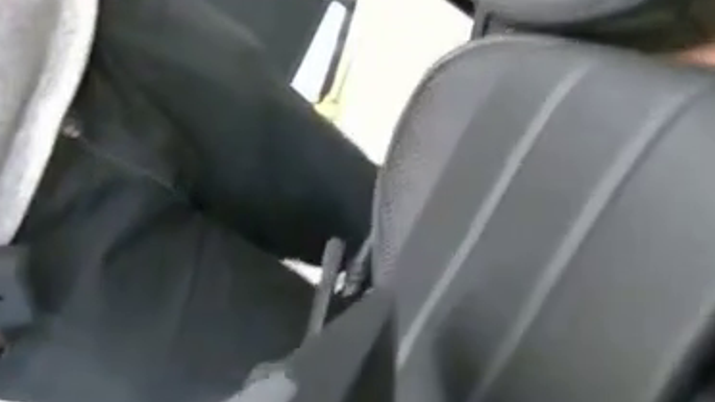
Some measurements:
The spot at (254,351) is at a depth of 63.5 centimetres.
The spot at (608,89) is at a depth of 9.2 centimetres.
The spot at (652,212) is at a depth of 7.5 centimetres.
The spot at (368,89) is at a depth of 185.3 centimetres.
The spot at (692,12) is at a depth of 14.7 centimetres.
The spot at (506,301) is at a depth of 9.4 centimetres.
